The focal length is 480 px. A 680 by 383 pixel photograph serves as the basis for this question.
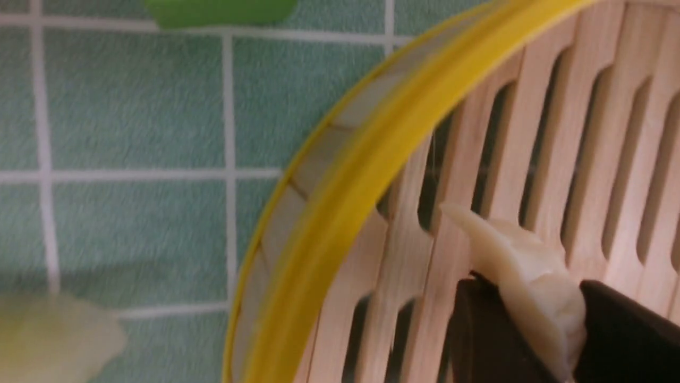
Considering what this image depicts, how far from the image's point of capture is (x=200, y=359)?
0.151 metres

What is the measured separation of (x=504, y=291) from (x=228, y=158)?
8.7cm

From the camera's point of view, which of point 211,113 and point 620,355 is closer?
point 620,355

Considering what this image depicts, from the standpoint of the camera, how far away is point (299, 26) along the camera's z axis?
14.6cm

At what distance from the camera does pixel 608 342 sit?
10.1 centimetres

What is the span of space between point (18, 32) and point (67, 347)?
0.087 meters

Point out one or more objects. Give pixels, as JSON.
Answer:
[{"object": "green cube", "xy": [220, 8]}]

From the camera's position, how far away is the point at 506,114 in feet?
0.438

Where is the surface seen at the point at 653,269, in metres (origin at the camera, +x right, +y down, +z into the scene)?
(0.098, 0.023, 0.153)

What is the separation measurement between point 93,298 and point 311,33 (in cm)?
10.2

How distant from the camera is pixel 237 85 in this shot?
0.473 ft

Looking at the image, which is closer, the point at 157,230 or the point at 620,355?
the point at 620,355

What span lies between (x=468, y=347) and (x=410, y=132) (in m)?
0.040

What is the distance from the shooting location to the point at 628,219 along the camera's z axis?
149 millimetres

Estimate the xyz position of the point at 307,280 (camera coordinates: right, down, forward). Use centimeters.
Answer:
(-0.7, 1.5, 8.7)

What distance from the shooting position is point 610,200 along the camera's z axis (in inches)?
5.96

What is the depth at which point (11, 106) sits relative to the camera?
5.15 inches
